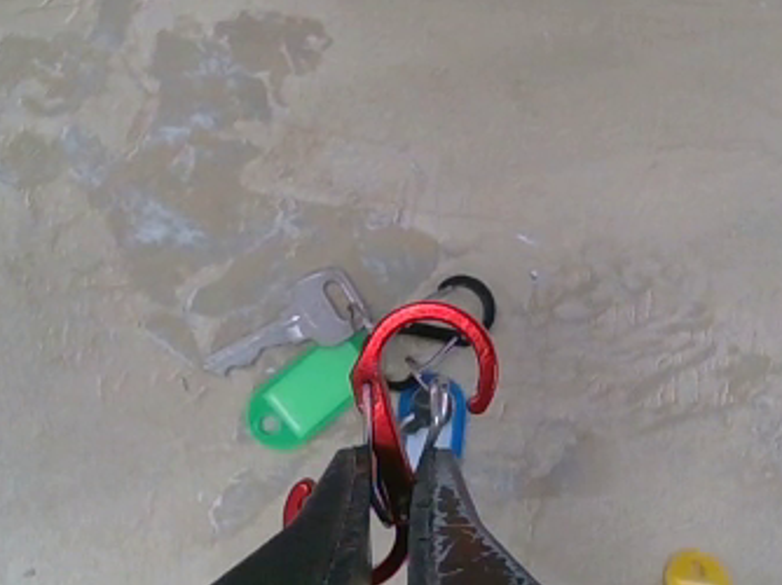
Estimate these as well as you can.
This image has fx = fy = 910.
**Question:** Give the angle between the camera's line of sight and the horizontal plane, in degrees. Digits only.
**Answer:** 73

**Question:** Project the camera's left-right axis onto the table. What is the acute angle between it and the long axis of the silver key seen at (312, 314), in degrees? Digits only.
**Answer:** 28

